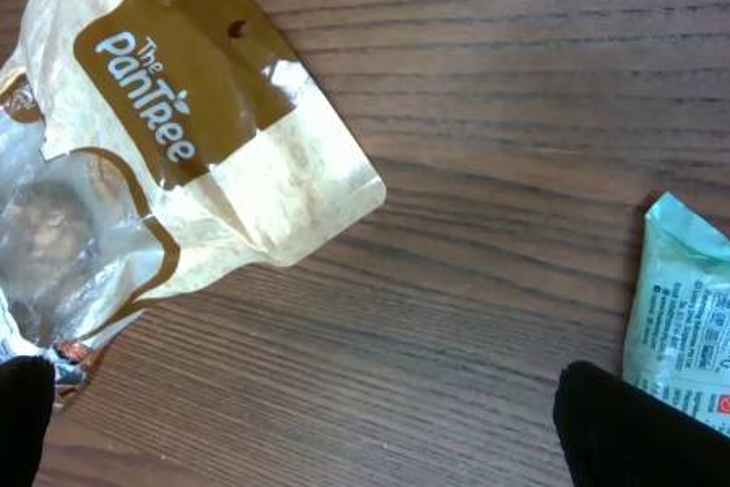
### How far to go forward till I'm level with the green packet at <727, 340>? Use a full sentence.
Measured along the approach axis, the fingertips are short of the green packet at <727, 340> by 32mm.

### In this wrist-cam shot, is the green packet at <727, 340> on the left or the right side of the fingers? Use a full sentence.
To bring the tool in line with the green packet at <727, 340>, nudge it right.

